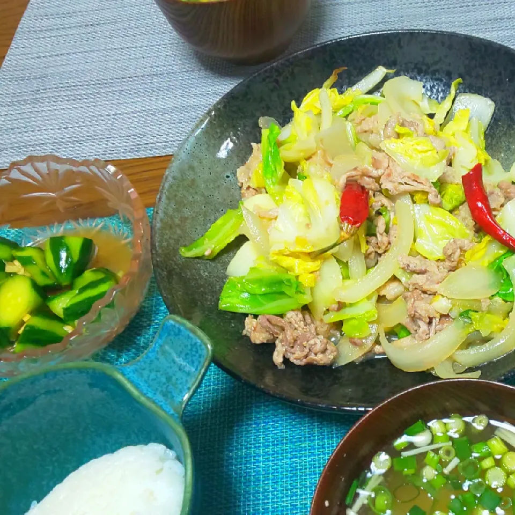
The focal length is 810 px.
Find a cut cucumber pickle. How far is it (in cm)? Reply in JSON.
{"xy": [87, 298], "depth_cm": 48.3}
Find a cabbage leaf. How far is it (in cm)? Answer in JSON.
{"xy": [417, 155], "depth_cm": 48.6}
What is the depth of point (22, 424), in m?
0.41
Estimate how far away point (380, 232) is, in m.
0.48
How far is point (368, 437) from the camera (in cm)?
38.2
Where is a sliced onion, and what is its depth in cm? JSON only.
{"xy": [388, 258], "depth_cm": 47.3}
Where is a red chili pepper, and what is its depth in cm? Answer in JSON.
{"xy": [353, 207], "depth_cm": 46.7}
